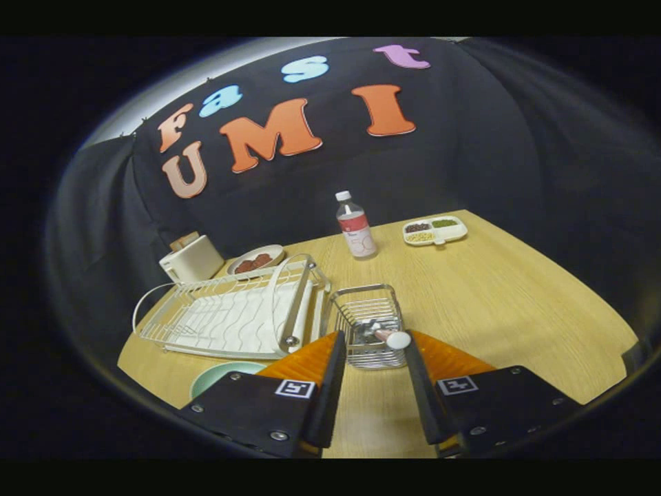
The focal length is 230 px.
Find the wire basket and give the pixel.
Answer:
(369, 324)

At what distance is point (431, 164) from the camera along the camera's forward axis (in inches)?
22.25

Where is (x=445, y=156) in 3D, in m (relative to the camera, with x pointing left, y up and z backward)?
(-0.321, 0.313, -0.542)

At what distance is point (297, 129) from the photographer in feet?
1.838

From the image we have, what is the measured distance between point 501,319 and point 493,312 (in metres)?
0.019

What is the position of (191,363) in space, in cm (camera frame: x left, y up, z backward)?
(27.8, -24.0, -31.3)

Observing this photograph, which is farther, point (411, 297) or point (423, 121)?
point (423, 121)

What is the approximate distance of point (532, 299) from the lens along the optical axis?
0.712 feet

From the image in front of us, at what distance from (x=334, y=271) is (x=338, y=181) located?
0.311m

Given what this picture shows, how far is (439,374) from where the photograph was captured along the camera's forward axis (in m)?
0.076

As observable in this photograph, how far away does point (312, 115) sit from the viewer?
0.534 m

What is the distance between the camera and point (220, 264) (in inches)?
29.46

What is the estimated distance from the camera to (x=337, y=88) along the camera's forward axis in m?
0.483

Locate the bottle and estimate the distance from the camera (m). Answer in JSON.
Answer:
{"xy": [356, 226], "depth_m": 0.457}

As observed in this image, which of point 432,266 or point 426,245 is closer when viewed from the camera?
point 432,266

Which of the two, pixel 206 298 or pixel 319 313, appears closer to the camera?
pixel 319 313

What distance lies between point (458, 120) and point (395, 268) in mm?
529

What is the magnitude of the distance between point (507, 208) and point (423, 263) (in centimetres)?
40.6

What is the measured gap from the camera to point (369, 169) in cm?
60.2
